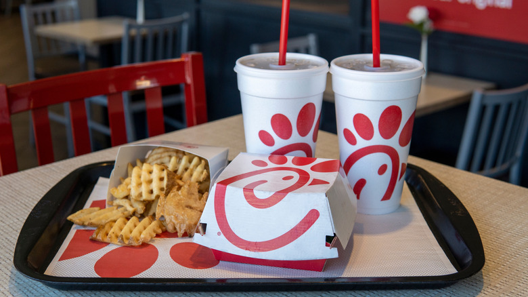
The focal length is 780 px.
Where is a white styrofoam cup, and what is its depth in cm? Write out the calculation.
Pixel: (376, 128)
Edges: (376, 213), (381, 55)
Size in the image = sqrt((381 - 376)**2 + (213 - 55)**2) = 158 px
Real size ~ 15.7 cm
Distance from the camera = focal length * real size / size in the image = 780 * 15.7 / 158 = 77.5 cm
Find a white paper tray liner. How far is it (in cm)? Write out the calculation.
Pixel: (359, 259)
Edges: (51, 262), (441, 249)
Size in the image = sqrt((441 - 51)**2 + (262 - 249)**2) = 390 px
Real size ~ 36.7 cm
Distance from the camera = focal length * real size / size in the image = 780 * 36.7 / 390 = 73.4 cm
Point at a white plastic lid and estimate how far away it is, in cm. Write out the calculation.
Pixel: (373, 72)
Edges: (330, 67), (424, 71)
Size in the image = sqrt((424 - 330)**2 + (71 - 67)**2) = 94 px
Real size ~ 9.0 cm
Distance from the camera = focal length * real size / size in the image = 780 * 9.0 / 94 = 74.7 cm
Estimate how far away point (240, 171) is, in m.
0.717
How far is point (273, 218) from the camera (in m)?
0.677
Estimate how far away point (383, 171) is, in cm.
78.7
